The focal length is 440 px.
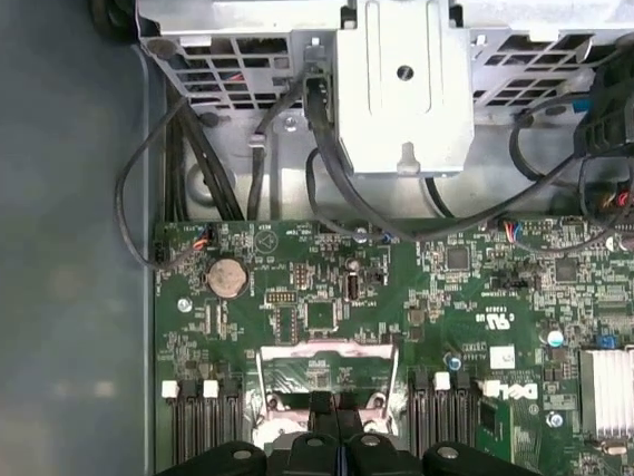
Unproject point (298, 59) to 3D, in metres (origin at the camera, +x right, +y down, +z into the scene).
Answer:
(-0.008, -0.075, 0.185)

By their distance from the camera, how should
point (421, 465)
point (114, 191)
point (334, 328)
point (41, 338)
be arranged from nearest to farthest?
1. point (421, 465)
2. point (41, 338)
3. point (114, 191)
4. point (334, 328)

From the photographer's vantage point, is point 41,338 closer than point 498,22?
Yes

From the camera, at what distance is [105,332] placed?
18.3 cm

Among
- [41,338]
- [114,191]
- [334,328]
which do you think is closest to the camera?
[41,338]

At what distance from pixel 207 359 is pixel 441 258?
0.445ft

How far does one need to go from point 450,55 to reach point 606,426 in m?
0.200

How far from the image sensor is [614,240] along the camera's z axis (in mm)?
240

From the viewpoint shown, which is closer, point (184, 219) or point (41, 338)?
point (41, 338)

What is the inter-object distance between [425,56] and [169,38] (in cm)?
9.4

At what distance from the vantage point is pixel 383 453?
4.23 inches

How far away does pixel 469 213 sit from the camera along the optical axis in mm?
253

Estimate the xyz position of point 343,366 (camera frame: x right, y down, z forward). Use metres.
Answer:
(0.014, 0.068, 0.234)

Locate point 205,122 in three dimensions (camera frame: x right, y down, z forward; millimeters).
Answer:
(-64, -67, 253)

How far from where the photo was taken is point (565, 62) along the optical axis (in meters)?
0.194

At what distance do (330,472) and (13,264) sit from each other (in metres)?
0.105

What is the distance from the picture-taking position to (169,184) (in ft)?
0.819

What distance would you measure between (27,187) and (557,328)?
247 millimetres

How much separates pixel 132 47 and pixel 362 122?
0.434 ft

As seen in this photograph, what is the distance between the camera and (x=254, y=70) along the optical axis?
195 millimetres

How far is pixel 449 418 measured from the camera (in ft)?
0.756

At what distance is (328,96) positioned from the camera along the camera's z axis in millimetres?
175

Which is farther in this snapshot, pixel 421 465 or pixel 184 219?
pixel 184 219
